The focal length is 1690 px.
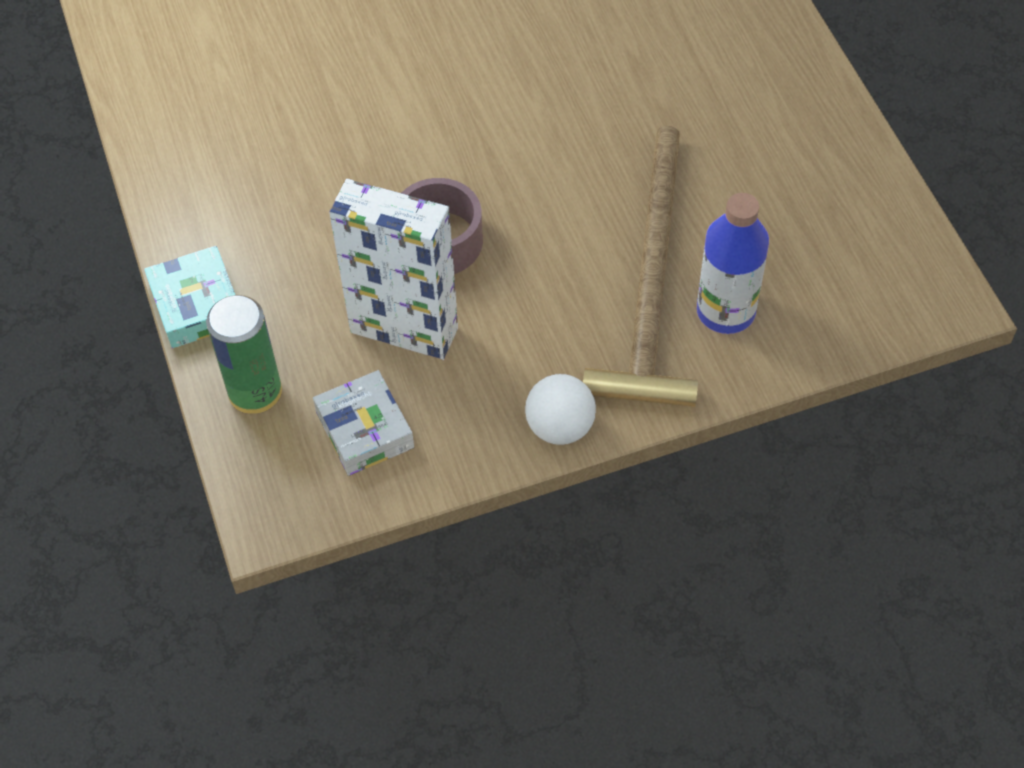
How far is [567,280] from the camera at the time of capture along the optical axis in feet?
5.652

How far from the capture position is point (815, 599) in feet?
7.894

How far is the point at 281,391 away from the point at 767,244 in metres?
0.491

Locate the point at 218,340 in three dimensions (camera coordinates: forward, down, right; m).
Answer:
(1.536, -0.040, -0.267)

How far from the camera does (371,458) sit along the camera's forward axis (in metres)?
1.598

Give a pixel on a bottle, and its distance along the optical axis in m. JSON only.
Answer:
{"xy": [733, 267], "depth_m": 1.590}

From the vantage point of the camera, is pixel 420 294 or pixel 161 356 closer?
pixel 420 294

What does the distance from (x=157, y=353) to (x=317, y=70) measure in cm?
89.2

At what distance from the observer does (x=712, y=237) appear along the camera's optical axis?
159.2cm

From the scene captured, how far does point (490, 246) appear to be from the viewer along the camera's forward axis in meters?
1.747

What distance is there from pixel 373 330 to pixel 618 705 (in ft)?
2.849

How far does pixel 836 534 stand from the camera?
2.460 meters

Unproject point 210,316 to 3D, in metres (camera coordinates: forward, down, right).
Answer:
(1.544, -0.062, -0.276)

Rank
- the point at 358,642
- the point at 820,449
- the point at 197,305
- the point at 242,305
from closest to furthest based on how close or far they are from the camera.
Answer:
1. the point at 242,305
2. the point at 197,305
3. the point at 358,642
4. the point at 820,449

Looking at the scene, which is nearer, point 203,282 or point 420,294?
point 420,294

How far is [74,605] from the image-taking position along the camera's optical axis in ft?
7.941

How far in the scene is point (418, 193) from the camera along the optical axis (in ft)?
5.696

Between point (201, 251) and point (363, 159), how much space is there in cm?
21.3
